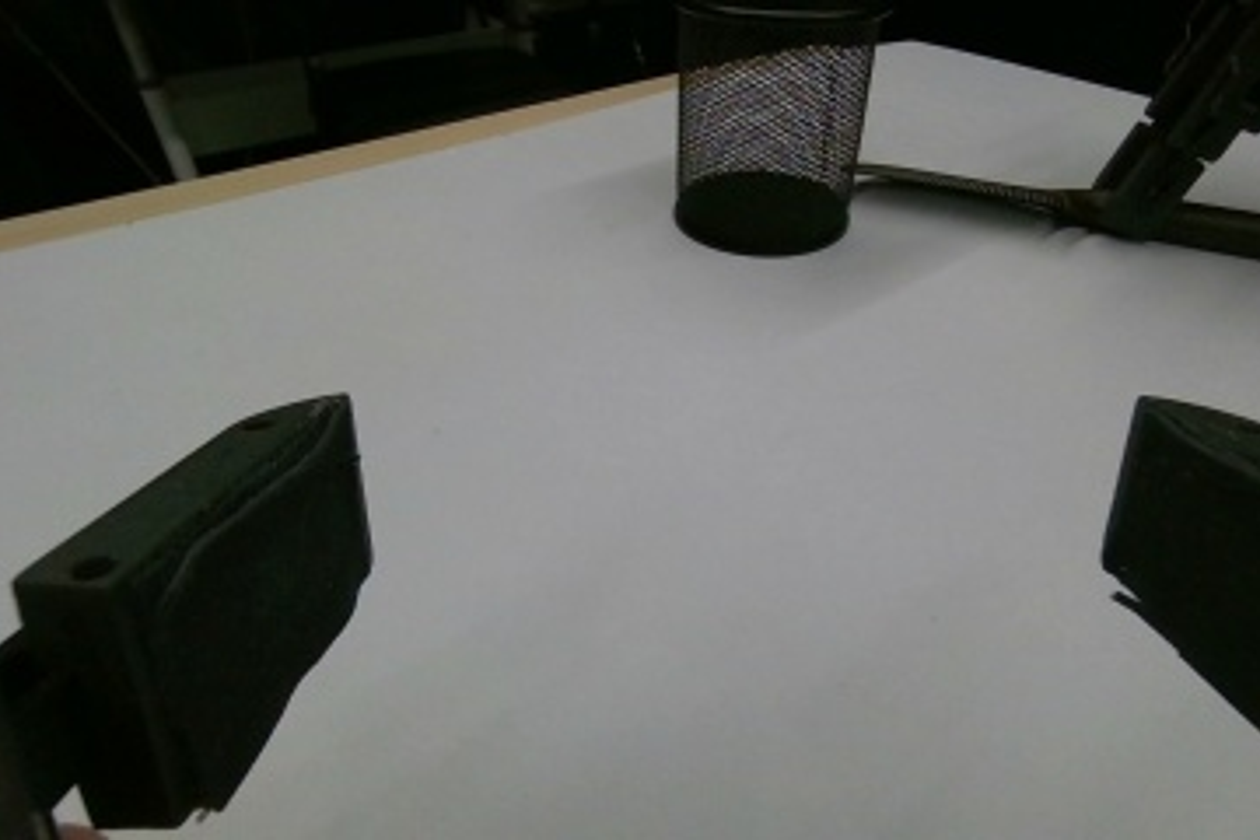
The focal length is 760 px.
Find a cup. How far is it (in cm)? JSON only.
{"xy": [771, 54], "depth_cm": 28.8}
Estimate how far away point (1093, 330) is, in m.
0.30
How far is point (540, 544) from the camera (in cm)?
20.5
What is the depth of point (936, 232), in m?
0.37
